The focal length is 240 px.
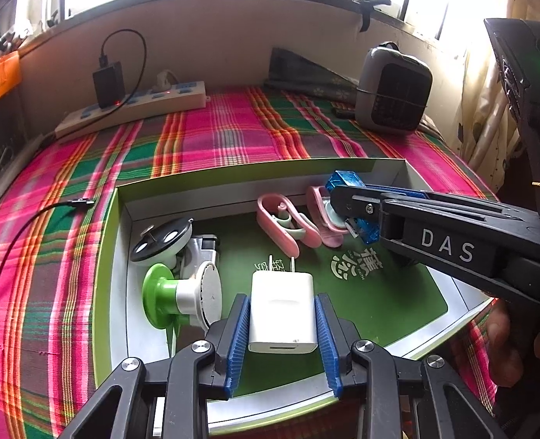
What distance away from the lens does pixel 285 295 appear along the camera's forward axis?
0.113m

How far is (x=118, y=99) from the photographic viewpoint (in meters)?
0.283

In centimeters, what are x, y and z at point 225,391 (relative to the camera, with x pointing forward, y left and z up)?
(6.0, 1.5, -5.3)

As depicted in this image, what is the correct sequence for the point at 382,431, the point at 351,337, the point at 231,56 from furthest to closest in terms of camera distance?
the point at 231,56 → the point at 351,337 → the point at 382,431

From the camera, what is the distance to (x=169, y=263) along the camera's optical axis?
5.05 inches

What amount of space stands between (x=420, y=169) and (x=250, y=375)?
0.303m

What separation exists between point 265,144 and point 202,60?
0.260 meters

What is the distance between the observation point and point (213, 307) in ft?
0.365

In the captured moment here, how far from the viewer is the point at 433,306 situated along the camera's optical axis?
5.30 inches

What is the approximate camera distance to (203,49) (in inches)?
13.27

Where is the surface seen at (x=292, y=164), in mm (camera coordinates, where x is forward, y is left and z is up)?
(169, -16, 40)

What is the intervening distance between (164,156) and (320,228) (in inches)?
6.68

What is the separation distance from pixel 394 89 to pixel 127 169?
0.343m

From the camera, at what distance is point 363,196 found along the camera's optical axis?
0.127 m

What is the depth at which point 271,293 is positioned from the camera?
11.3 cm

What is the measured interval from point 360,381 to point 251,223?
5.00 inches

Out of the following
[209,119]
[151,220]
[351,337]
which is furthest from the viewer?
[209,119]

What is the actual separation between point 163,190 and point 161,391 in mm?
127

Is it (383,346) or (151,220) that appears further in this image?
(151,220)

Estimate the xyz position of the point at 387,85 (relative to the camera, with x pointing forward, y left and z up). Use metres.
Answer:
(0.262, -0.157, 0.187)

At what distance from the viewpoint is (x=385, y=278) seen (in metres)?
0.148

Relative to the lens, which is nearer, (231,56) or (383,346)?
(383,346)

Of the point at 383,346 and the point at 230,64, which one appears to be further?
the point at 230,64
